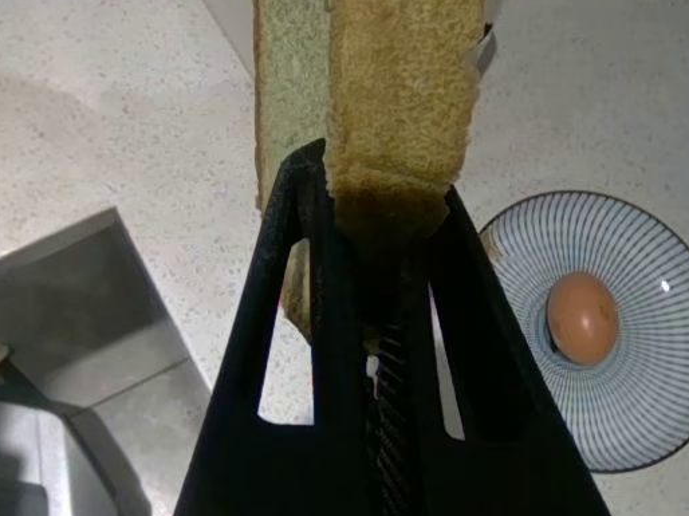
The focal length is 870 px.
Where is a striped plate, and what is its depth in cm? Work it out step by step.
Location: (638, 401)
Opposite edges: (563, 191), (681, 446)
Size in pixels = sqrt((681 - 563)**2 + (446 - 191)**2) = 281 px
Actual size ~ 17.9 cm
Distance = focal length * actual size / size in pixels = 870 * 17.9 / 281 = 55.4 cm
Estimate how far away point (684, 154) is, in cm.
63.0
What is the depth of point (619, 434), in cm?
55.0
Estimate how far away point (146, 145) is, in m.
0.594
